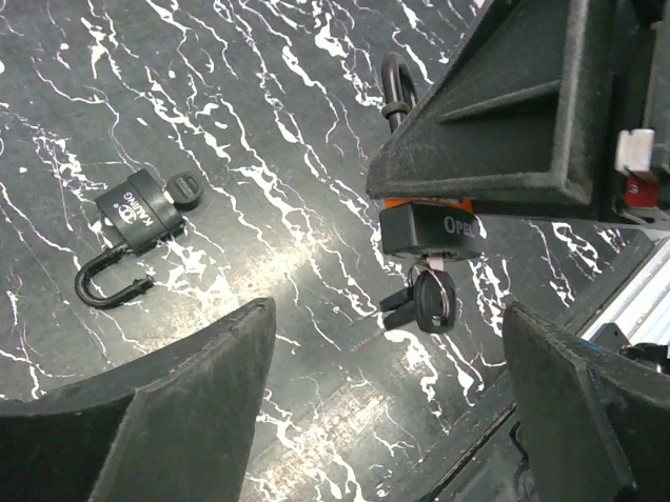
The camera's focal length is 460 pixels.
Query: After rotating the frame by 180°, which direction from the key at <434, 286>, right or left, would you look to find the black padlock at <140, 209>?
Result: right
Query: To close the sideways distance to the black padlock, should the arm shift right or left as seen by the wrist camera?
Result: left
